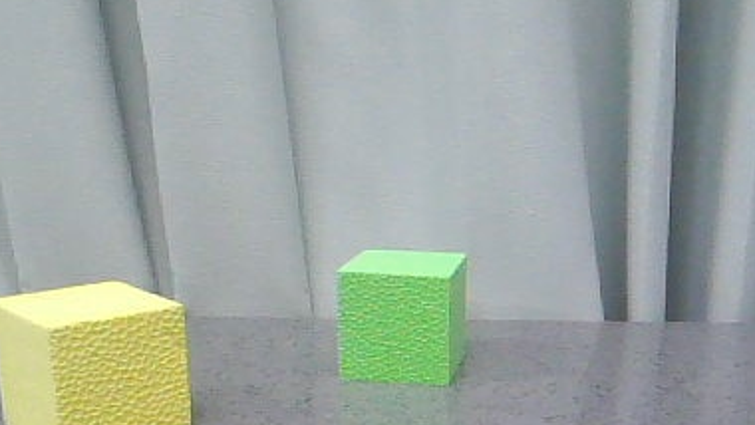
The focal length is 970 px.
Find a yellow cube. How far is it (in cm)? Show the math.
Pixel: (90, 358)
Opposite edges: (1, 383), (188, 356)
Span in pixels = sqrt((188 - 1)**2 + (383 - 356)**2) = 189 px
True span ~ 8.3 cm
Depth = focal length * true span / span in pixels = 970 * 8.3 / 189 = 42.6 cm
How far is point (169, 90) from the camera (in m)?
0.600
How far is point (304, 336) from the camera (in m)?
0.607
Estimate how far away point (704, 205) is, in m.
0.669
